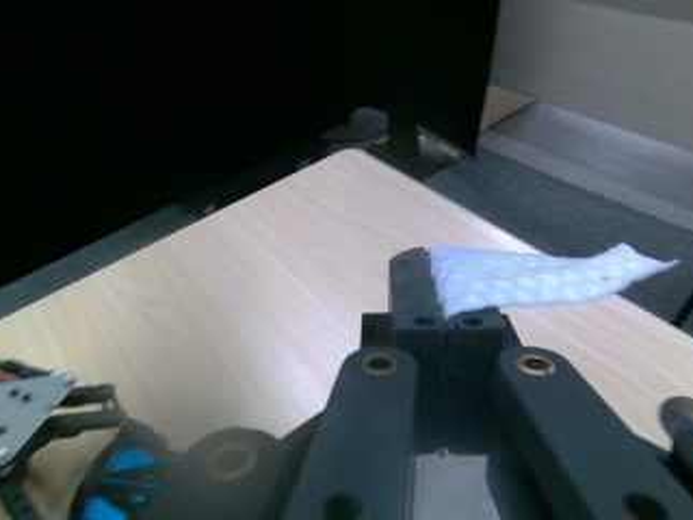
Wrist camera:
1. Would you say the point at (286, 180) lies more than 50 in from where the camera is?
no
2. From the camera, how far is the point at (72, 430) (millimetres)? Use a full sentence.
The point at (72, 430) is at a depth of 365 mm.
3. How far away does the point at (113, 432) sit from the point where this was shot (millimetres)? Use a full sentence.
The point at (113, 432) has a depth from the camera of 425 mm.
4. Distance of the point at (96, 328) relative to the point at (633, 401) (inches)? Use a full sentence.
The 3D distance between the point at (633, 401) and the point at (96, 328) comes to 20.6 in.
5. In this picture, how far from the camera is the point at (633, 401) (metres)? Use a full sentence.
The point at (633, 401) is at a depth of 0.372 m.
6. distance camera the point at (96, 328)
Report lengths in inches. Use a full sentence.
The depth of the point at (96, 328) is 20.4 in.
